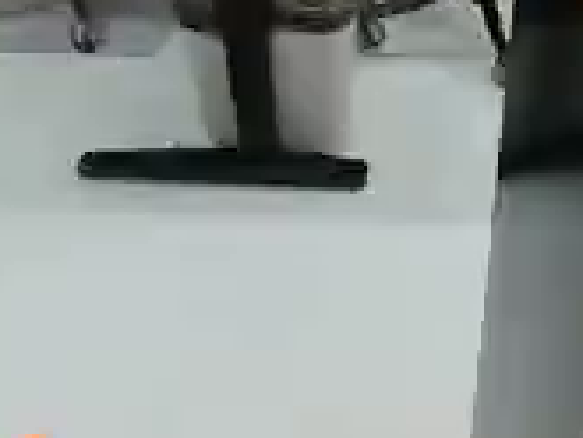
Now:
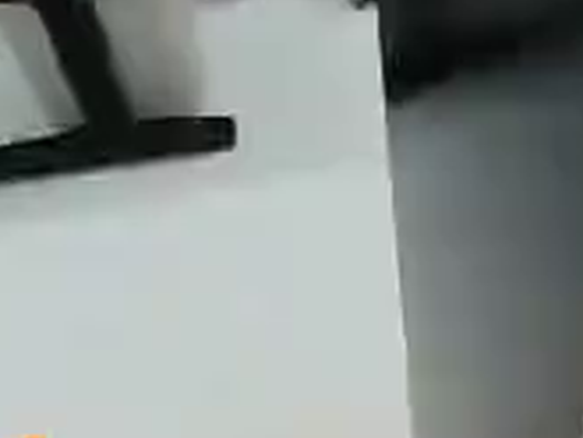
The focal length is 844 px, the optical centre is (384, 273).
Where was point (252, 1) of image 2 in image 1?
[406, 64]
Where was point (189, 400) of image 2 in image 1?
[276, 399]
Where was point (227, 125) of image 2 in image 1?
[361, 168]
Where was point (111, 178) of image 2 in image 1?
[253, 195]
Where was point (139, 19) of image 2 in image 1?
[305, 64]
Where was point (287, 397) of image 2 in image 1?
[362, 415]
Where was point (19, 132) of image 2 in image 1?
[182, 141]
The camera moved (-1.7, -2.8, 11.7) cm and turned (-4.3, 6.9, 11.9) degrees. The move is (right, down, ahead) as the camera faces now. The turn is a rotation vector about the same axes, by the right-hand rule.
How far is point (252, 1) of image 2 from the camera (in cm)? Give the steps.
In image 1: (406, 64)
Lens distortion: small
Corrected for the turn = (406, 64) rotated by (4.3, -6.9, -11.9) degrees = (252, 5)
Disparity in y = 5 − 1 = 4 px, too small to triangulate
Depth by eye ≈ 173.2 cm
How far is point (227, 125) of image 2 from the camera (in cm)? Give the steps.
In image 1: (361, 168)
Lens distortion: small
Corrected for the turn = (361, 168) rotated by (4.3, -6.9, -11.9) degrees = (230, 120)
Disparity in y = 120 − 125 = -5 px, too small to triangulate
Depth by eye ≈ 140.0 cm
